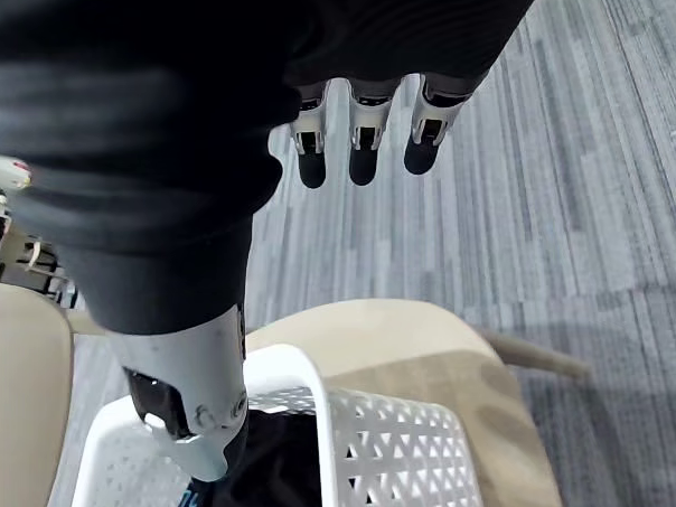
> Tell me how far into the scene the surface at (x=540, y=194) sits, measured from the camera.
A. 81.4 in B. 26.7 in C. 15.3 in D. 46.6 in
B. 26.7 in
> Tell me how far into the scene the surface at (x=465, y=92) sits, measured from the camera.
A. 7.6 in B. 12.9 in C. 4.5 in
C. 4.5 in
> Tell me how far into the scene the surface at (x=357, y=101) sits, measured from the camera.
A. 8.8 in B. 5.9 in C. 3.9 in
B. 5.9 in
